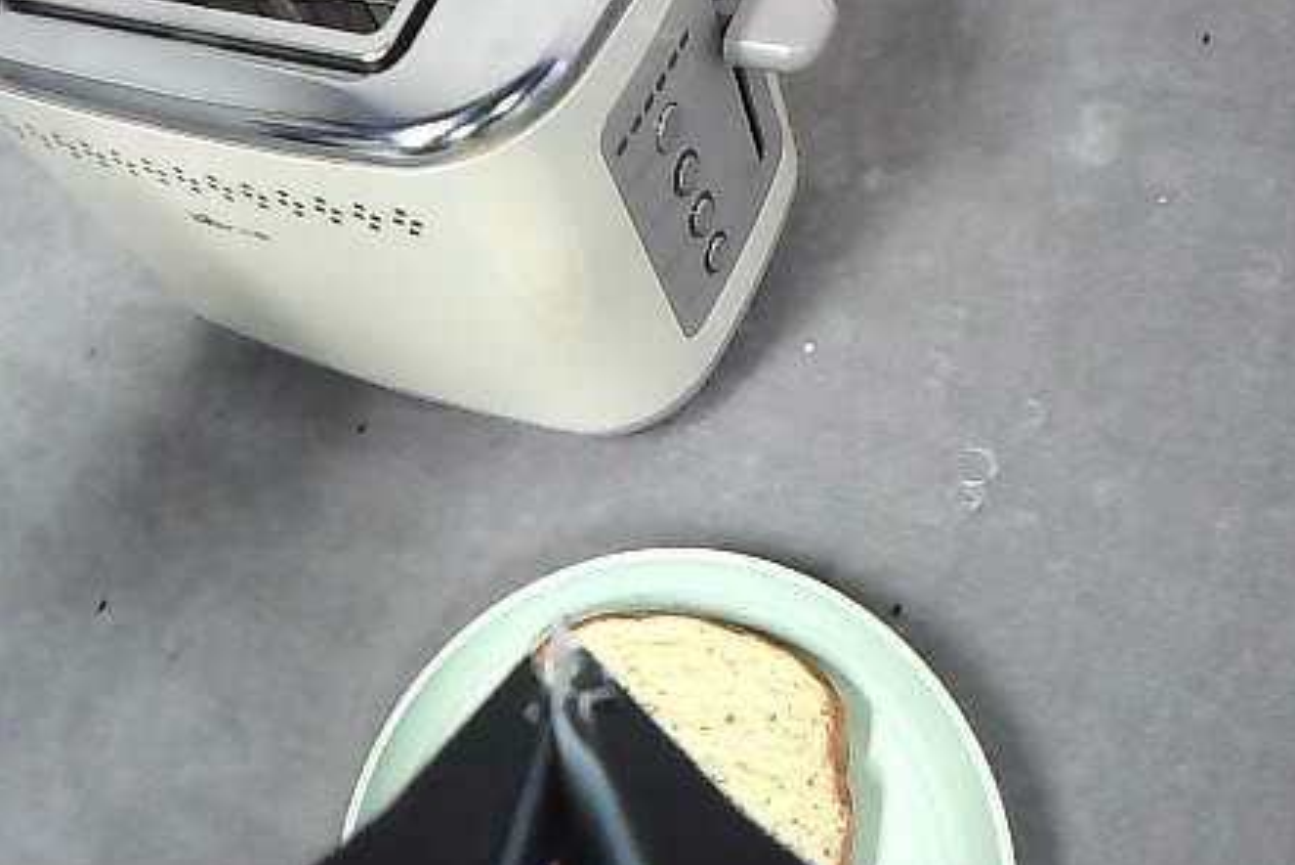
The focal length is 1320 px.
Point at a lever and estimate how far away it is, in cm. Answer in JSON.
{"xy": [777, 21], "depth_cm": 37.9}
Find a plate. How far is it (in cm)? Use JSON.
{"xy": [933, 822], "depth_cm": 38.5}
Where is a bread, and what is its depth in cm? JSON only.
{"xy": [742, 716], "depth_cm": 39.9}
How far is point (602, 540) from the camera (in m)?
0.47
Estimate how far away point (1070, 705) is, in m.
0.39
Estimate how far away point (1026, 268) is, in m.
0.46
